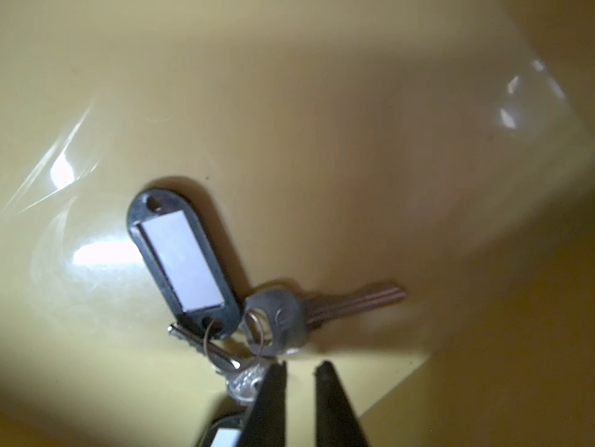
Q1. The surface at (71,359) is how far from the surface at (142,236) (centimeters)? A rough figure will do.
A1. Straight line: 5 cm.

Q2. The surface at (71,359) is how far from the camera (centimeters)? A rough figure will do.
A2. It's 11 cm away.

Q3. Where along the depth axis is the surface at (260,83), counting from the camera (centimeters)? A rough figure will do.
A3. It's roughly 8 cm from the lens.

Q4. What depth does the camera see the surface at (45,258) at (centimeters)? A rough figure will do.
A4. It's 9 cm away.

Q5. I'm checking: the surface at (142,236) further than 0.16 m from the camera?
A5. no

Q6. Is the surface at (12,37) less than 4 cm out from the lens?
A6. no

